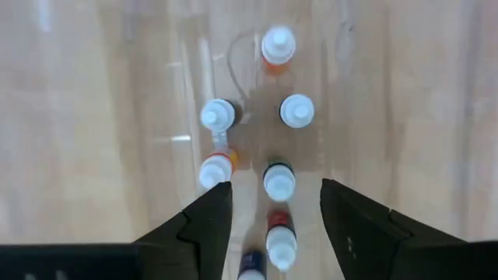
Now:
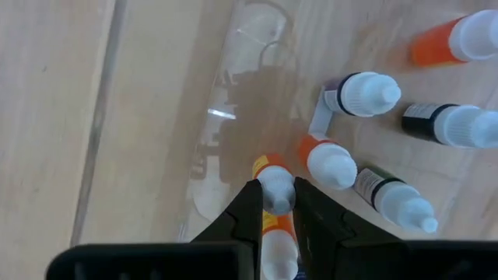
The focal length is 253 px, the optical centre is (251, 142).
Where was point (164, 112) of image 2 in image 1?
[109, 165]
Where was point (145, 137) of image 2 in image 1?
[103, 187]
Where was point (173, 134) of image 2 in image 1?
[121, 178]
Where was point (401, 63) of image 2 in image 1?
[257, 68]
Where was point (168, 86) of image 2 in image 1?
[104, 147]
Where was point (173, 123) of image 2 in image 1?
[117, 171]
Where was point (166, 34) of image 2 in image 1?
[90, 112]
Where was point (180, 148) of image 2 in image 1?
[129, 187]
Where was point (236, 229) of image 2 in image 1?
on the gripper
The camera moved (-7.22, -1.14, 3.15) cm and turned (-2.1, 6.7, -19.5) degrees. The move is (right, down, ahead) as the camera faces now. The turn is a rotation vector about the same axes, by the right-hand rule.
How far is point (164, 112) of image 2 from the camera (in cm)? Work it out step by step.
In image 1: (109, 165)
Lens distortion: small
With the camera's turn undone = (109, 165) rotated by (2.1, -6.7, 19.5) degrees = (70, 100)
Parallax in x = 70 - 164 = -94 px
Pixels from centre = 70 - 251 = -181 px
Depth = (focal length * move right - pixels from centre * move ahead) / parallax = (253 * (-7.22) - (-181) * 3.15) / (-94) = (-1826.66 - (-570.15)) / (-94) = -1256.51 / (-94) = 13.4 cm
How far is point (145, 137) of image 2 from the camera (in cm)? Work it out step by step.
In image 1: (103, 187)
Lens distortion: small
With the camera's turn undone = (103, 187) rotated by (2.1, -6.7, 19.5) degrees = (55, 120)
Parallax in x = 55 - 145 = -90 px
Pixels from centre = 55 - 251 = -196 px
Depth = (focal length * move right - pixels from centre * move ahead) / parallax = (253 * (-7.22) - (-196) * 3.15) / (-90) = (-1826.66 - (-617.4)) / (-90) = -1209.26 / (-90) = 13.4 cm
